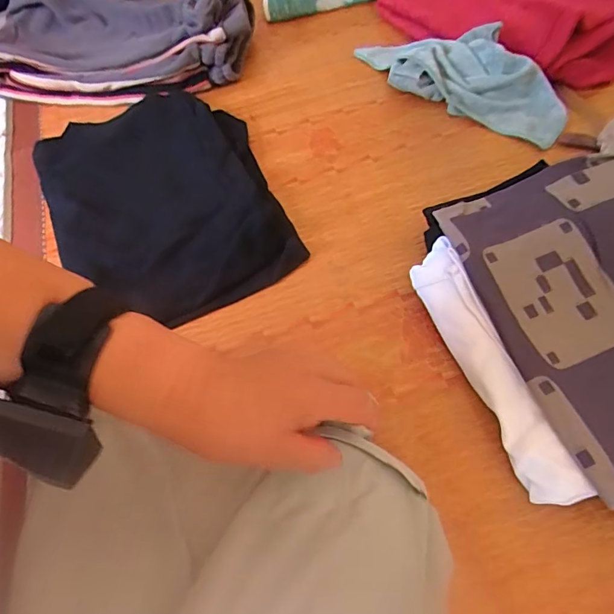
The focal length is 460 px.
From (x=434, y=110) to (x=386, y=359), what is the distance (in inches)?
13.91

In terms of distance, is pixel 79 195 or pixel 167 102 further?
pixel 167 102

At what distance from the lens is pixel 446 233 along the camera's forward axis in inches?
17.09

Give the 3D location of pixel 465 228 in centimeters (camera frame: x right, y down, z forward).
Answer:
(14.7, -7.2, 42.2)

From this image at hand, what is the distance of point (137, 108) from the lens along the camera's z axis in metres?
0.65

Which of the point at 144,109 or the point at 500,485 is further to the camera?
the point at 144,109

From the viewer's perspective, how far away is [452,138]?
57.2cm

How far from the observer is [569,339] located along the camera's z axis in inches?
15.07

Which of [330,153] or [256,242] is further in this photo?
[330,153]

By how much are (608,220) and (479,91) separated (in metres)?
0.24

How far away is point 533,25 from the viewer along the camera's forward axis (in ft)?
1.89

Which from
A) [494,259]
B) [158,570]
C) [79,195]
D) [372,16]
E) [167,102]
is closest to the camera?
[158,570]

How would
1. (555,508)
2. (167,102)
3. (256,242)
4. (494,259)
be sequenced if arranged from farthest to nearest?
(167,102)
(256,242)
(494,259)
(555,508)

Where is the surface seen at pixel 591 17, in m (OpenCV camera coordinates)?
(0.358, -0.364, 0.573)

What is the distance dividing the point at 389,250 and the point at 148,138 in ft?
1.19

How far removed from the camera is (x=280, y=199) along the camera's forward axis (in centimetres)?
55.5

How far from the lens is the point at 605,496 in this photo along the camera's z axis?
0.33 meters

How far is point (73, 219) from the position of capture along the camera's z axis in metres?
0.55

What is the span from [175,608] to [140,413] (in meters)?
0.14

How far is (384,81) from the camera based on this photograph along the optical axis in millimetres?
621

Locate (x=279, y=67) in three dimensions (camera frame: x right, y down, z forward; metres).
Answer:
(-0.040, -0.353, 0.672)

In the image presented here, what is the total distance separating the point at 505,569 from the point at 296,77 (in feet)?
2.09

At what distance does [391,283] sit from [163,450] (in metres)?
0.28
